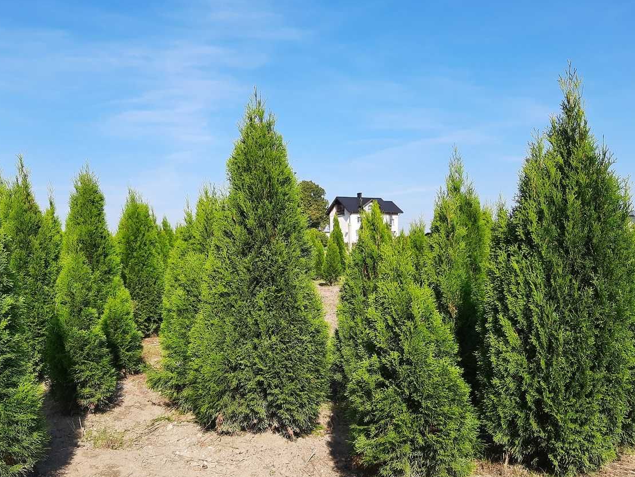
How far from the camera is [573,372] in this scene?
4.86 meters

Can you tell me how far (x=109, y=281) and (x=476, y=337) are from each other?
723 centimetres

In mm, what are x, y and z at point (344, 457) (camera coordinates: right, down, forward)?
(338, 2803, 5700)

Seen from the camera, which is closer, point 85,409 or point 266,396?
point 266,396

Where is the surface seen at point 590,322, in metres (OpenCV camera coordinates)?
(2.88, 0.89, 4.87)

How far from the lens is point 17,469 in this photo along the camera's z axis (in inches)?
166

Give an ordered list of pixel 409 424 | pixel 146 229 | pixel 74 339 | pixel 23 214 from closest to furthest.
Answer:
pixel 409 424 → pixel 74 339 → pixel 23 214 → pixel 146 229

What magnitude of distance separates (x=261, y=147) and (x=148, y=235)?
735 cm

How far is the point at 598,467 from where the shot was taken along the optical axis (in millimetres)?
5023

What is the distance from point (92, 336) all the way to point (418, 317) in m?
5.30

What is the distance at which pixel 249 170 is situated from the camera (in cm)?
649

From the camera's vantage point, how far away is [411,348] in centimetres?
448

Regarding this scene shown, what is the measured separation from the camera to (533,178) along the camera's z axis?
17.2 ft

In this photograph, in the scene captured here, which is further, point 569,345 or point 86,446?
point 86,446

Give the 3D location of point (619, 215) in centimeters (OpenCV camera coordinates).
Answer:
(326, -24, 504)

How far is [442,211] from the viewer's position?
795cm

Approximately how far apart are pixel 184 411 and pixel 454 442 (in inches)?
179

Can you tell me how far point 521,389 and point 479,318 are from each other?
1453 millimetres

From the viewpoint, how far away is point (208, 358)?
617 centimetres

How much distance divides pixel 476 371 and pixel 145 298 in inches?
361

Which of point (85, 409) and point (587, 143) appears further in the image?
point (85, 409)

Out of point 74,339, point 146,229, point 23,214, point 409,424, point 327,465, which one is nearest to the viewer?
point 409,424

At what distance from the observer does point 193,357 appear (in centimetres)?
677
